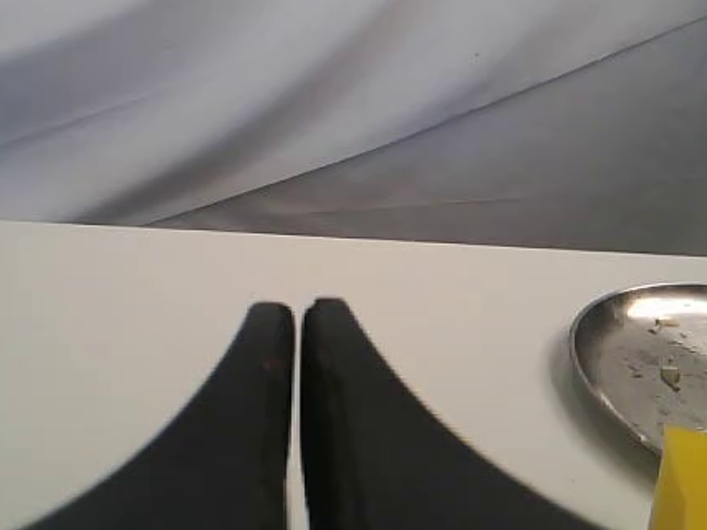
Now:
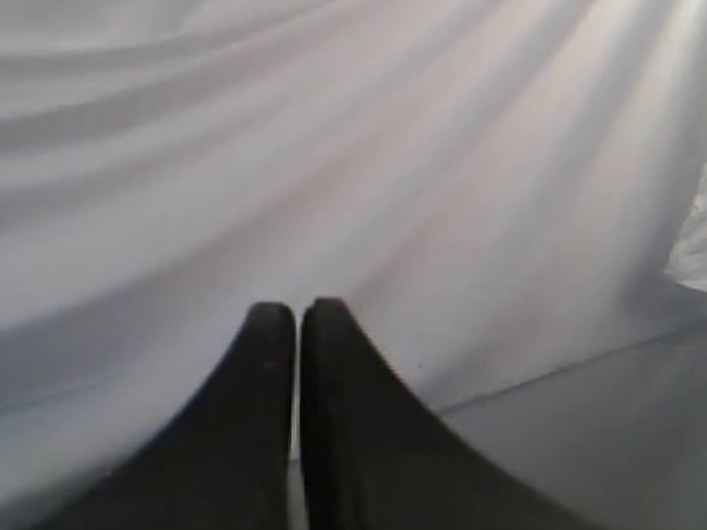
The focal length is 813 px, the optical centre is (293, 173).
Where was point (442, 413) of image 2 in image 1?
[493, 104]
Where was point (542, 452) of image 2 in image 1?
[602, 133]
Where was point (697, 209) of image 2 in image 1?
out of view
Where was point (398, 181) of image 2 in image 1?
out of view
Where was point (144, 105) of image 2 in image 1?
out of view
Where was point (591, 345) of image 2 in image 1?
[661, 19]
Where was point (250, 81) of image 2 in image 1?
out of view
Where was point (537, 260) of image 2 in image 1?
out of view
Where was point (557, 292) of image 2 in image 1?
out of view
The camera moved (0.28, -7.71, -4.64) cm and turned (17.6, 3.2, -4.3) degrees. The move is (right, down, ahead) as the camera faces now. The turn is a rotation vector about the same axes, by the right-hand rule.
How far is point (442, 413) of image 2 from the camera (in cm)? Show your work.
In image 1: (493, 104)
Lens distortion: small
With the camera's turn undone = (493, 104) rotated by (-17.6, -3.2, 4.3) degrees = (445, 370)
Parallax in y = 370 - 413 = -43 px
Pixels from centre = 370 - 173 = 197 px
Depth = (focal length * move down - pixels from centre * move ahead) / parallax = (813 * (-7.71) - 197 * (-4.64)) / (-43) = (-6268.23 - (-914.08)) / (-43) = -5354.15 / (-43) = 124.5 cm
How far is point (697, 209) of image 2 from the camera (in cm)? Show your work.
In image 1: out of view, so can't triangulate
Depth by eye: about 122.9 cm
